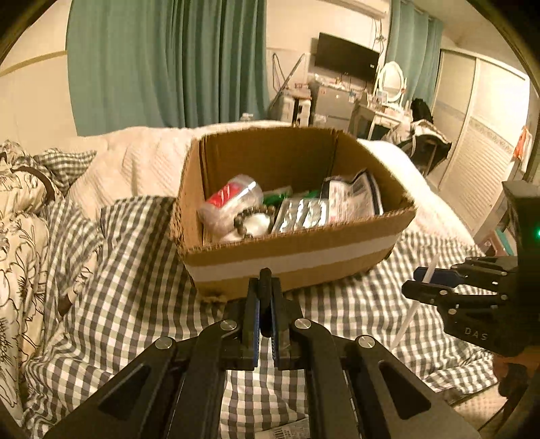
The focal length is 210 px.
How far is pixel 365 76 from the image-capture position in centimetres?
150.3

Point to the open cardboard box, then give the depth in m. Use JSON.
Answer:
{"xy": [293, 259], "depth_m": 0.184}

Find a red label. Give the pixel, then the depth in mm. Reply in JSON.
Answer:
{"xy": [220, 197], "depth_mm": 260}

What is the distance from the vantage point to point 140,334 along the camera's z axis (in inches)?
7.38

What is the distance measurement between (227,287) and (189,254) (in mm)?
66

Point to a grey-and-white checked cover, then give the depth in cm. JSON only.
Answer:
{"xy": [135, 297], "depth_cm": 21.0}

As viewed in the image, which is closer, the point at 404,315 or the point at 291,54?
the point at 404,315

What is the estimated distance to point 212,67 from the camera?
1421mm

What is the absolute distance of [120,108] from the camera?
2.714ft

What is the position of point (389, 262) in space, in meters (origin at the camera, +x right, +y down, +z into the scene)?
(0.212, 0.052, 0.297)

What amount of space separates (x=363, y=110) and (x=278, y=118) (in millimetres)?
887

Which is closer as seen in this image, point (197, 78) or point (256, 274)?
point (256, 274)

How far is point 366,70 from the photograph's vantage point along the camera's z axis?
1.455 meters

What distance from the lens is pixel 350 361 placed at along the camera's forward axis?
5.6cm

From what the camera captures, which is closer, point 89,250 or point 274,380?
point 274,380

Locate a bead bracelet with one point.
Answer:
[251,216]

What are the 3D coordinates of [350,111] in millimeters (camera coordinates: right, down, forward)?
(823, -1116, 1590)

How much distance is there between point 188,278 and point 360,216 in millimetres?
234

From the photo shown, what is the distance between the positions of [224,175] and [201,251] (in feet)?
0.710

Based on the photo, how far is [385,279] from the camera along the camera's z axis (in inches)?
10.83

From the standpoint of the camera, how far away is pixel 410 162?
1.868 feet
